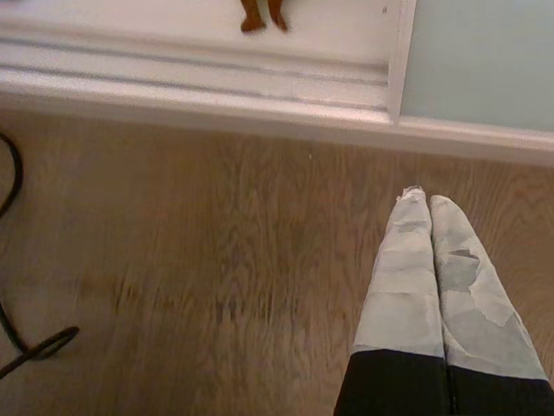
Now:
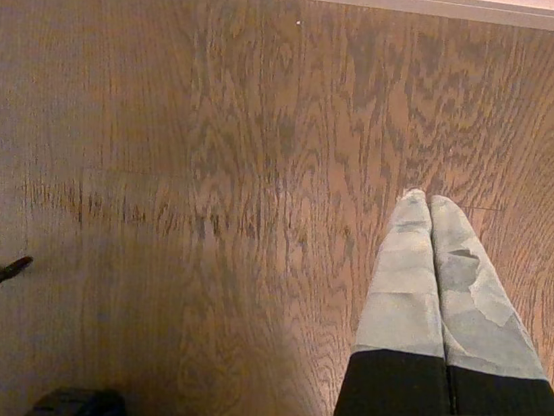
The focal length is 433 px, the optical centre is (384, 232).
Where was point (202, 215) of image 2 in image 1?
[221, 303]
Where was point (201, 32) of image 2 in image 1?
[237, 163]
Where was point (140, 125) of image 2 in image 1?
[180, 230]
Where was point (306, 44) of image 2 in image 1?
[315, 172]
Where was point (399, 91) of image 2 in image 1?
[385, 204]
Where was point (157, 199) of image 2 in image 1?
[186, 289]
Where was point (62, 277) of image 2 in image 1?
[90, 360]
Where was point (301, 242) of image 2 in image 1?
[305, 326]
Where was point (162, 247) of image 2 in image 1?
[185, 331]
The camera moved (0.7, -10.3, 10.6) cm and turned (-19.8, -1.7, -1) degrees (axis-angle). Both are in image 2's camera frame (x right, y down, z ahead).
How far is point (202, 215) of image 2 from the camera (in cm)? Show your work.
Match in image 1: (221, 303)
Lens distortion: small
Corrected for the turn = (221, 303) rotated by (19.8, 1.7, 1) degrees = (235, 149)
Shift in y = 149 - 215 = -66 px
Pixels from centre = 149 - 232 = -83 px
Depth = (focal length · move down - pixels from centre · move ahead) / shift = (433 · (-10.3) - (-83) · 10.6) / (-66) = (-4459.9 - (-879.8)) / (-66) = -3580.1 / (-66) = 54.2 cm
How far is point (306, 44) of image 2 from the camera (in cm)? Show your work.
Match in image 1: (315, 172)
Lens distortion: small
Corrected for the turn = (315, 172) rotated by (19.8, 1.7, 1) degrees = (323, 4)
Shift in y = 4 - 44 = -40 px
Pixels from centre = 4 - 232 = -228 px
Depth = (focal length · move down - pixels from centre · move ahead) / shift = (433 · (-10.3) - (-228) · 10.6) / (-40) = (-4459.9 - (-2416.8)) / (-40) = -2043.1 / (-40) = 51.1 cm
